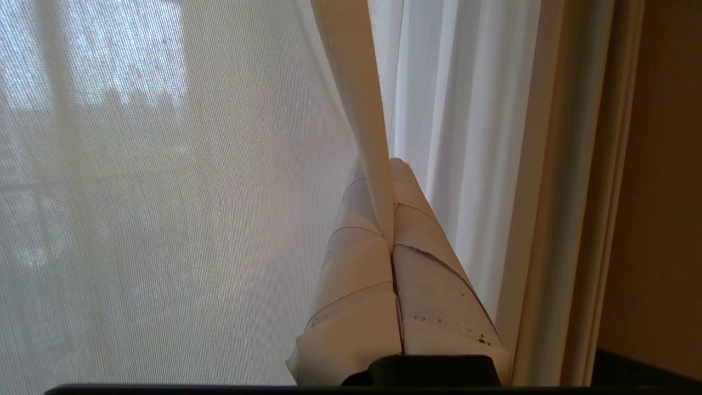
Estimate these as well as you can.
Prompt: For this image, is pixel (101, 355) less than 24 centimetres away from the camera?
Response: no

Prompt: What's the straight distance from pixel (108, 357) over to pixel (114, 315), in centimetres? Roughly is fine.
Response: about 6 centimetres

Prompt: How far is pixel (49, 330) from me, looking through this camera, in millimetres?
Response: about 447 millimetres

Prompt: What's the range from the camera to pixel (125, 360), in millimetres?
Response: about 496 millimetres

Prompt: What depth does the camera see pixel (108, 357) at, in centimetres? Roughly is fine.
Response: about 49 centimetres

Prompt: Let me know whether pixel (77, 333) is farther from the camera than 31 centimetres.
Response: yes

